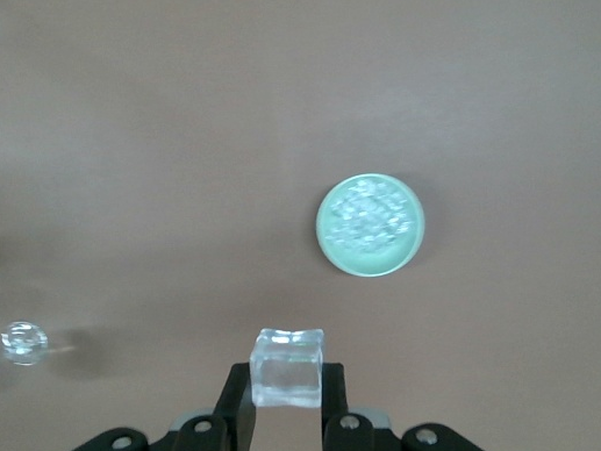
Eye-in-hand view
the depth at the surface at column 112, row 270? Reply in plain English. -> Seen from the camera, the surface at column 112, row 270 lies at a depth of 67.8 cm.
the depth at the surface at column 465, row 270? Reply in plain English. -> Seen from the camera, the surface at column 465, row 270 lies at a depth of 62.7 cm.
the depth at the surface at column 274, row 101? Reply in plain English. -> Seen from the camera, the surface at column 274, row 101 lies at a depth of 62.5 cm.
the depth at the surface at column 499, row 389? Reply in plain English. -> Seen from the camera, the surface at column 499, row 389 lies at a depth of 64.3 cm.
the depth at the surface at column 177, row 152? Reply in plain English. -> Seen from the camera, the surface at column 177, row 152 lies at a depth of 64.7 cm.
